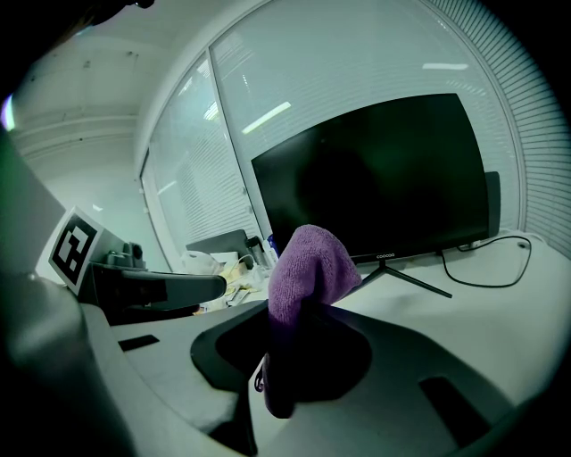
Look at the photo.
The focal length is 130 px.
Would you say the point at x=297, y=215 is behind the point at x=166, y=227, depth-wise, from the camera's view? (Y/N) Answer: N
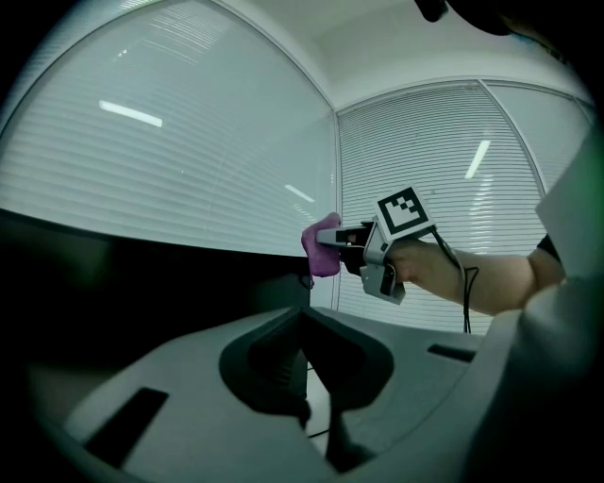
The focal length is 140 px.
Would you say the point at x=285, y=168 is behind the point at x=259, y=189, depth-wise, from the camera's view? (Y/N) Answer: Y
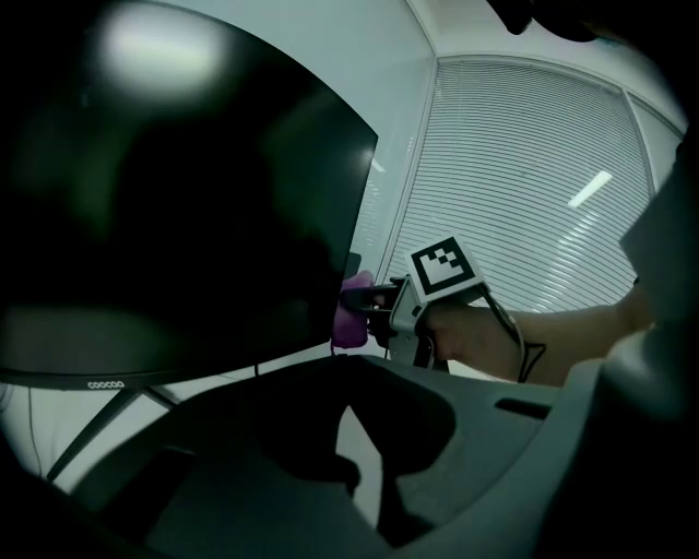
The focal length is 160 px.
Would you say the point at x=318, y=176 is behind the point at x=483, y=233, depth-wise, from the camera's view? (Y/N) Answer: N
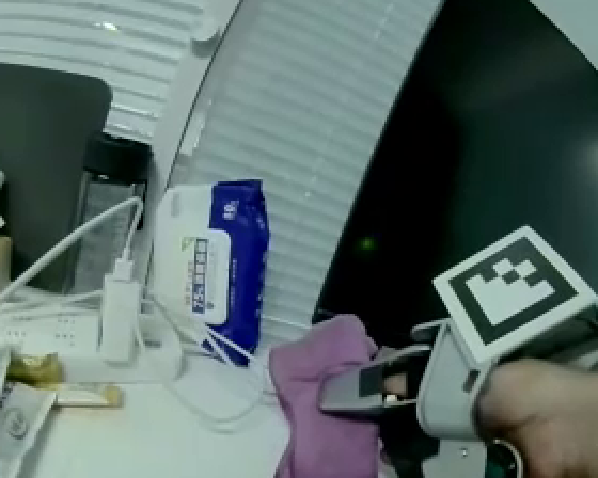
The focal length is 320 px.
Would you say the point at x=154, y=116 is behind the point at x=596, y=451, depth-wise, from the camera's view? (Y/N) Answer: Y
